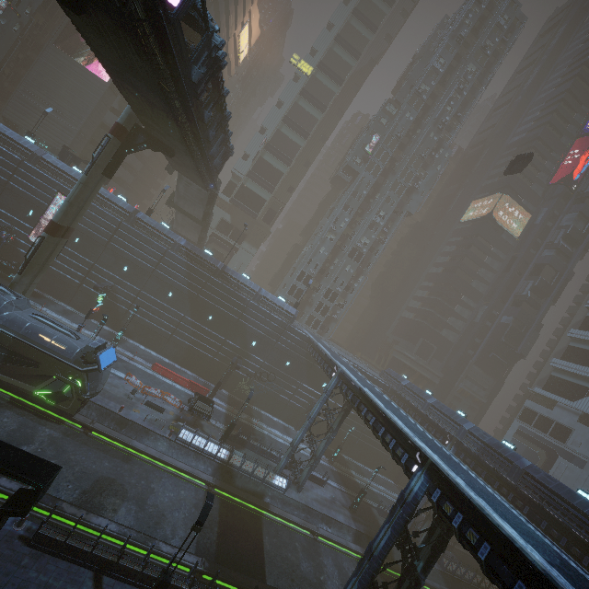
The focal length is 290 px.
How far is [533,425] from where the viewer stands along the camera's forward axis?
48.4 m

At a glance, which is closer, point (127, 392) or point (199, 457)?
point (199, 457)

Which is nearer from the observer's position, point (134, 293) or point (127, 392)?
point (127, 392)

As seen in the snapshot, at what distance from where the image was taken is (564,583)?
8.53 m

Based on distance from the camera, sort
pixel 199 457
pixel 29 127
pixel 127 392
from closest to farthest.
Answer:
pixel 199 457, pixel 127 392, pixel 29 127

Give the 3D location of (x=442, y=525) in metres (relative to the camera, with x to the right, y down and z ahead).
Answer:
(7.48, 11.72, 14.91)

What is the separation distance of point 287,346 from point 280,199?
31.2 meters

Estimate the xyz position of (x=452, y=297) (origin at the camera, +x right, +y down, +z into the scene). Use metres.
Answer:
(32.44, 0.66, 60.53)

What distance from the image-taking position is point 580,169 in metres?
60.1

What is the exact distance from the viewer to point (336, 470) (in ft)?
120

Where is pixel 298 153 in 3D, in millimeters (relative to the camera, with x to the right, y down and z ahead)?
(767, -26158, 54531)

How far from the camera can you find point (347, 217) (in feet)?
179

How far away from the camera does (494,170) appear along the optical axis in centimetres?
6850

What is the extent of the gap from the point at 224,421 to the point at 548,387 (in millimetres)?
53956

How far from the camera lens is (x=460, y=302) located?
200 feet

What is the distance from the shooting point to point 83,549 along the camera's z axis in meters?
12.9

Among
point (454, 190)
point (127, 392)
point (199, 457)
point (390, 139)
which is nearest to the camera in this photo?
point (199, 457)

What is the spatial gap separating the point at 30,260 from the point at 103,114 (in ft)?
119

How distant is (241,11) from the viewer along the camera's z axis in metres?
57.4

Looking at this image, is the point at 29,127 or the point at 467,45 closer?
the point at 29,127

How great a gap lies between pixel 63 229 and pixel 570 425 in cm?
6763

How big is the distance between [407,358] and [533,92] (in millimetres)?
71023

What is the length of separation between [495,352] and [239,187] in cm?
5816
